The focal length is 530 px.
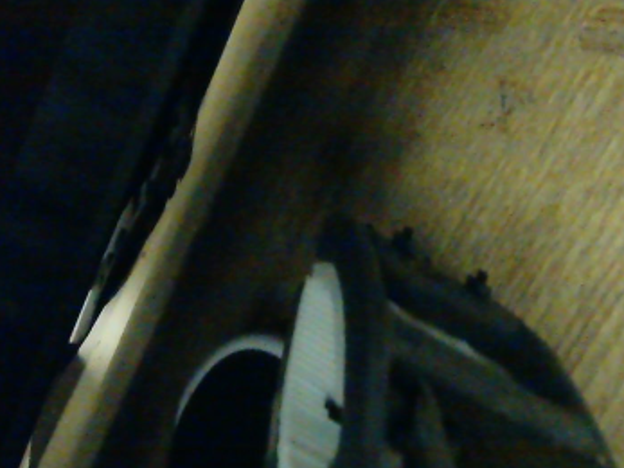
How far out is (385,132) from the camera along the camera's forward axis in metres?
0.134

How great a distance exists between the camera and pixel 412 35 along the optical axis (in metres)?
0.138

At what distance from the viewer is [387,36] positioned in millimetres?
150

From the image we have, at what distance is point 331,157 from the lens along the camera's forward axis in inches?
6.11
